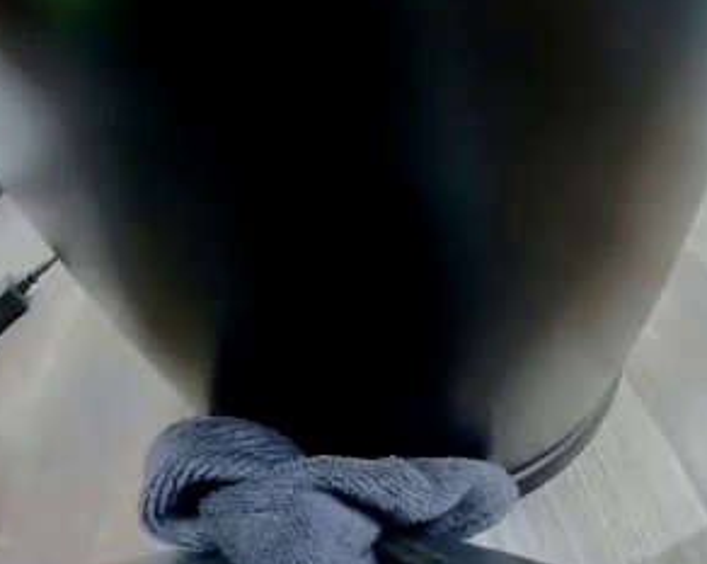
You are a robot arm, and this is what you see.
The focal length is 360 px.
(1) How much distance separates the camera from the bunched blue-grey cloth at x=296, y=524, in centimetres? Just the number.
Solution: 6.7
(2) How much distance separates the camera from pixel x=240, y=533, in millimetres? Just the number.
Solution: 65
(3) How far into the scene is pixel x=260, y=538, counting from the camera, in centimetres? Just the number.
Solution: 6.5
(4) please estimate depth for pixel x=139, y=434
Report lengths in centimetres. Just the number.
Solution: 15.7
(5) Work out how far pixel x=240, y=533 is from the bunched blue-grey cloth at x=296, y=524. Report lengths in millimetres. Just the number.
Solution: 13
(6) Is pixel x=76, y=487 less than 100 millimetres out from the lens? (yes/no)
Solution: no
